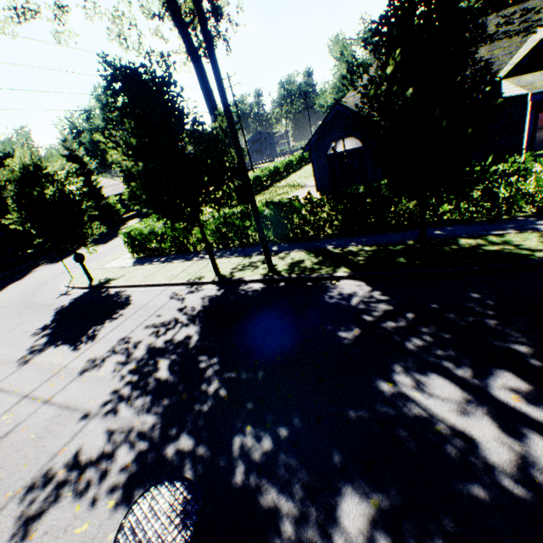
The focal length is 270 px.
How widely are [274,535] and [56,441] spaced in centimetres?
460

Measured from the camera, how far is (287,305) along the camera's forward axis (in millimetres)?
7449

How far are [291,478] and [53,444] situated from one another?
4.65 metres

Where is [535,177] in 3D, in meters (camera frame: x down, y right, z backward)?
(-2.70, 7.61, -7.82)

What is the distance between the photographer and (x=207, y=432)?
178 inches

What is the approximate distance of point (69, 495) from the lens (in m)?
4.12

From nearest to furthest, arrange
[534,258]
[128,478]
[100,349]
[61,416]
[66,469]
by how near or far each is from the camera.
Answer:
[128,478] → [66,469] → [61,416] → [534,258] → [100,349]

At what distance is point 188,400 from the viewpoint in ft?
17.2

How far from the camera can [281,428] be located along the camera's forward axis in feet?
14.0

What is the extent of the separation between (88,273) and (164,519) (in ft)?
43.9

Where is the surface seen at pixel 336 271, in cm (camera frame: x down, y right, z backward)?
(-1, 199, -832)

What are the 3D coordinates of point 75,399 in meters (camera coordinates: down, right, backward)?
(2.88, -4.41, -6.12)

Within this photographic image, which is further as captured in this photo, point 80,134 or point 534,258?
point 80,134

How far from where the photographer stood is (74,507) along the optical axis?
395cm

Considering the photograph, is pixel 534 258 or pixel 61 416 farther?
pixel 534 258

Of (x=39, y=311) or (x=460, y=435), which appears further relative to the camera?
(x=39, y=311)

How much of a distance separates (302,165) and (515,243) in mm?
40395

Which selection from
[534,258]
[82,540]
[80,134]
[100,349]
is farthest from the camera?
[80,134]

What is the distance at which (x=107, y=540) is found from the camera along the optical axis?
347 centimetres

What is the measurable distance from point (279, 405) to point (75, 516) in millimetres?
3224

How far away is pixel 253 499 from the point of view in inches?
137

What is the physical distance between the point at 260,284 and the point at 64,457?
6.09m

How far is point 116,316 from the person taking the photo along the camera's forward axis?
9.57 meters
